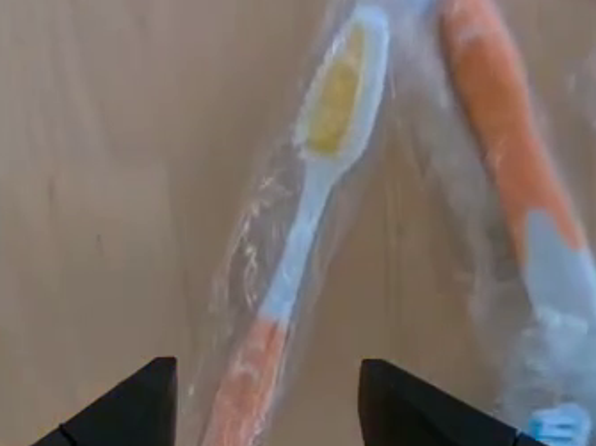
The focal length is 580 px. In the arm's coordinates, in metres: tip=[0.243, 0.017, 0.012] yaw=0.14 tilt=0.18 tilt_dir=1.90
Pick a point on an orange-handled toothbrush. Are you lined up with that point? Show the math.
Orange-handled toothbrush: at (260, 329)
Where the gripper would land: (261, 349)
Error right in the image ≈ 0.000 m
Error up in the image ≈ 0.005 m
Image right, in the arm's axes = (cos(yaw), sin(yaw)) = (cos(0.14), sin(0.14)) = (0.990, 0.140)
Image up, in the arm's axes = (-sin(yaw), cos(yaw)) = (-0.140, 0.990)
Move = error right · image right + error up · image up = 0.000 · (0.990, 0.140) + 0.005 · (-0.140, 0.990) = (-0.001, 0.005) m
Goal = tip + move = (0.243, 0.017) + (-0.001, 0.005) = (0.242, 0.022) m
Distance to move = √((-0.001)² + 0.005²) = 0.005 m
Lined up (within 0.02 m)? 0.005 < 0.02, so yes
